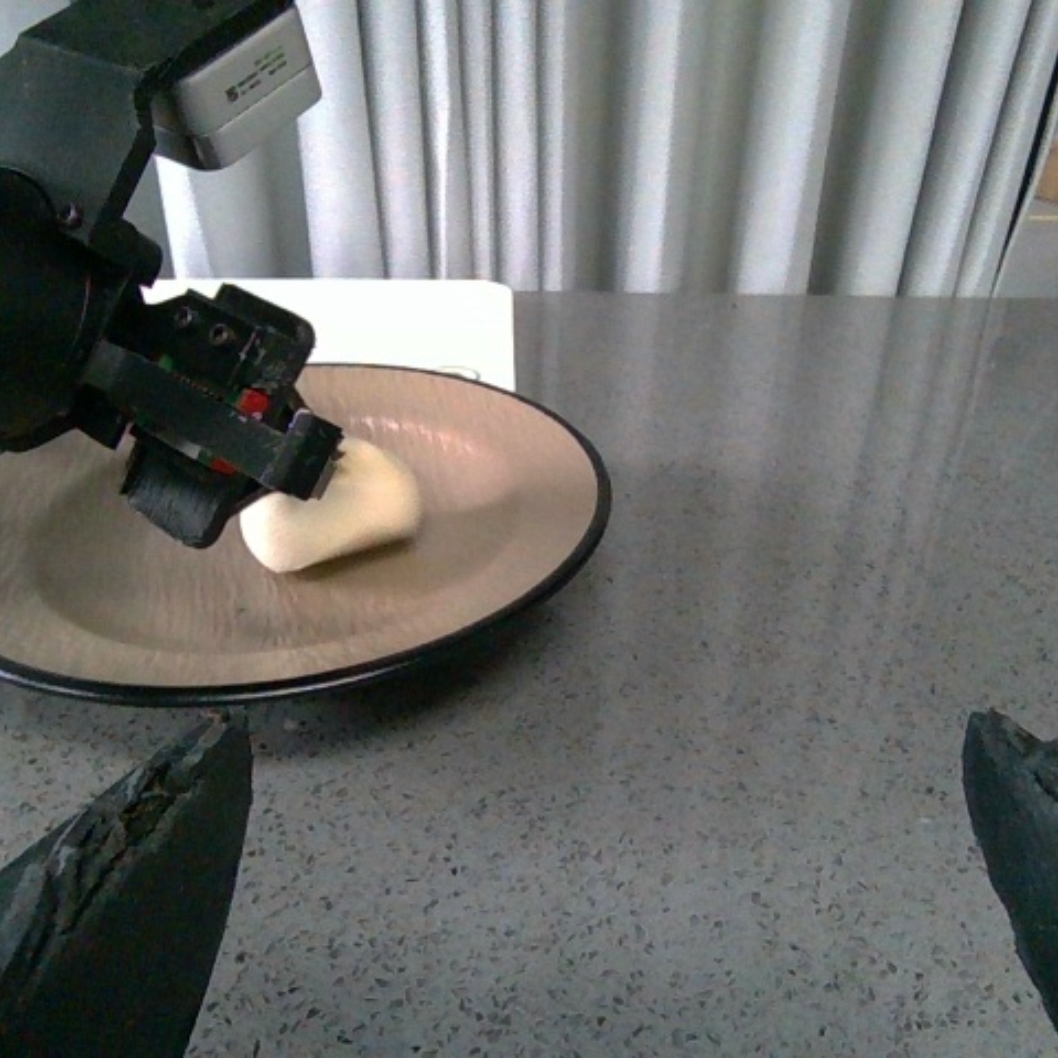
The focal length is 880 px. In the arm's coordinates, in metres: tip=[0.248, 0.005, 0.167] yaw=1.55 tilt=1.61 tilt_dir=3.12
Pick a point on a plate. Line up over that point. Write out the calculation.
Plate: pixel (42, 583)
Going straight down, the gripper lands: below the picture
Offset right in the picture: about -0.156 m
Offset up in the picture: about 0.152 m
Picture right, in the arm's axes = (cos(yaw), sin(yaw)) = (cos(1.55), sin(1.55)) = (0.021, 1.000)
Picture up, in the arm's axes = (-sin(yaw), cos(yaw)) = (-1.000, 0.021)
Move = offset right * picture right + offset up * picture up = -0.156 * (0.021, 1.000) + 0.152 * (-1.000, 0.021) = (-0.155, -0.153) m
Target = tip + move = (0.248, 0.005) + (-0.155, -0.153) = (0.093, -0.148) m
Distance to move = sqrt((-0.155)^2 + (-0.153)^2) = 0.218 m
Lined up before the move (within 0.02 m)? 0.218 >= 0.02, so no
